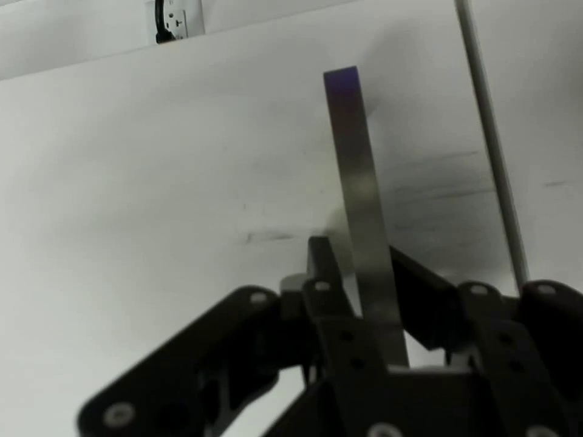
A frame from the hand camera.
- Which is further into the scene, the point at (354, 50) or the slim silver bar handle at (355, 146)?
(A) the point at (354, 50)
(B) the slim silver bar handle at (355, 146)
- (A) the point at (354, 50)
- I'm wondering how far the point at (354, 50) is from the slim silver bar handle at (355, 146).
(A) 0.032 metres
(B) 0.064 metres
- (B) 0.064 metres
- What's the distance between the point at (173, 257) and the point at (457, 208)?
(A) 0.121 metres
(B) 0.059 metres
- (A) 0.121 metres
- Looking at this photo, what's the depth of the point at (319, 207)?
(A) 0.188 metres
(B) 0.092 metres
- (A) 0.188 metres
